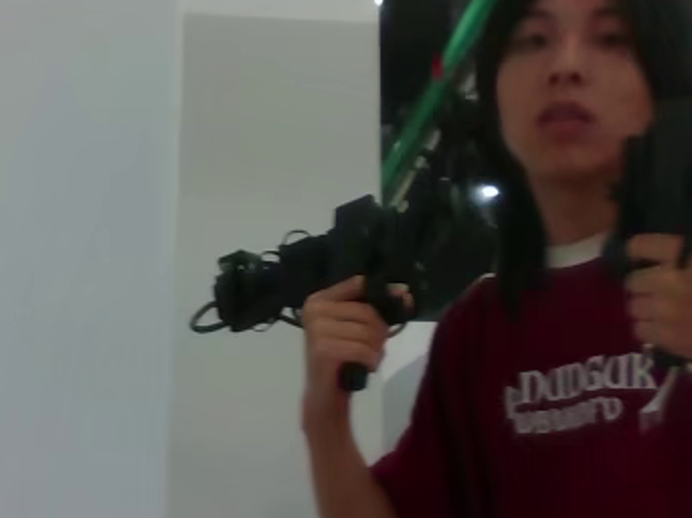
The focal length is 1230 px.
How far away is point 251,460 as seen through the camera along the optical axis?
173.0cm

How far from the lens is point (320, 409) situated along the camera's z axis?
109.2 centimetres

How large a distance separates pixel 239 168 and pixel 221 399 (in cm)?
35.8

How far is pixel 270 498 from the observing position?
5.645ft

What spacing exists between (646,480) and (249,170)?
3.154 ft

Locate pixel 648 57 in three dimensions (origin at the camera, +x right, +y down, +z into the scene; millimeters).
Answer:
(259, -173, 1108)

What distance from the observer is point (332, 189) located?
1882 millimetres

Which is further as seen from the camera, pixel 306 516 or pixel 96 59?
pixel 306 516

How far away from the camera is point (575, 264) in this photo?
1.14 metres

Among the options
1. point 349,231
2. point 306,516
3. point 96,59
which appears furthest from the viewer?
point 306,516

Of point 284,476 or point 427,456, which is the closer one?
point 427,456

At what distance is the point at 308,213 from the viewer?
1858 mm

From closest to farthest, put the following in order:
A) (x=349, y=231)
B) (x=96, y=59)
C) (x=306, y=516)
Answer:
(x=96, y=59) → (x=349, y=231) → (x=306, y=516)

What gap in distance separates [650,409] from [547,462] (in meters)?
0.10

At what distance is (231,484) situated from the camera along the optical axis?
1714mm

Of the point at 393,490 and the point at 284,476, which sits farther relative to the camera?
the point at 284,476

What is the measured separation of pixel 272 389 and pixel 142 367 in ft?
3.12

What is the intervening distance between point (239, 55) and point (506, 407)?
95.8cm

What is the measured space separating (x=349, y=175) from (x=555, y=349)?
821 mm

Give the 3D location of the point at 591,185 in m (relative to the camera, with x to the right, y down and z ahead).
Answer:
(0.217, -0.065, 1.131)

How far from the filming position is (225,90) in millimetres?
1903

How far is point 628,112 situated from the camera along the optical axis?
3.645 feet

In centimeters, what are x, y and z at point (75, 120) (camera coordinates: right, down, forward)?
(-19.5, -10.1, 88.1)
